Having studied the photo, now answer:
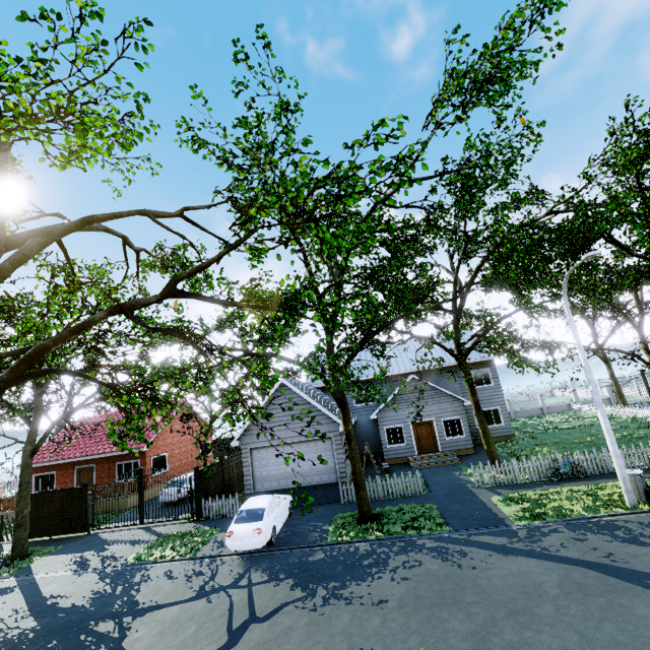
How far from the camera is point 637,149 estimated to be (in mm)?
12703

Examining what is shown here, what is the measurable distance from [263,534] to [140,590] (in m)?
4.20

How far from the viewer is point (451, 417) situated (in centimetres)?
2256

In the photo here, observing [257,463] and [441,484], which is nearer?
[441,484]

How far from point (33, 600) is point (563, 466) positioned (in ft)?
71.6

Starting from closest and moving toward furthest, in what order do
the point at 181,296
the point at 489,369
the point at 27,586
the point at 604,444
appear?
the point at 181,296
the point at 27,586
the point at 604,444
the point at 489,369

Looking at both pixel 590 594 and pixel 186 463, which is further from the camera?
pixel 186 463

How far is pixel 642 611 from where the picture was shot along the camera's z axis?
22.0 feet

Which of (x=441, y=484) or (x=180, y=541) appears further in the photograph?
(x=441, y=484)

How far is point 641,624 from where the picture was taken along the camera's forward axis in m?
6.42

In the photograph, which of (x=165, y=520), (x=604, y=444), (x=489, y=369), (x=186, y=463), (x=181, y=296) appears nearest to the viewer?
(x=181, y=296)

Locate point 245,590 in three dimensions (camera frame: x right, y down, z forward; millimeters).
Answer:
(-2421, 8063, 9867)

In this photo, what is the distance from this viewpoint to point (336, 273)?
52.6 ft

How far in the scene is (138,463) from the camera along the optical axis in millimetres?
23953

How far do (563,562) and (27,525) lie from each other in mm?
22504

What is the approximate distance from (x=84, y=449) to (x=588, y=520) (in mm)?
30689

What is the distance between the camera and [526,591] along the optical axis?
7.87 m

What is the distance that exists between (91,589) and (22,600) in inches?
96.0

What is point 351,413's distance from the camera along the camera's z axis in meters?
26.0

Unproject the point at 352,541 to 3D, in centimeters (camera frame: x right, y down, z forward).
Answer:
(104, 804, 1205)

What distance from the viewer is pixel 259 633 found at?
25.8ft

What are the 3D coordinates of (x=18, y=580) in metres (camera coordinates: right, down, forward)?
(-12.57, 10.49, 13.34)

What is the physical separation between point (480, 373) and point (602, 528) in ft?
52.8
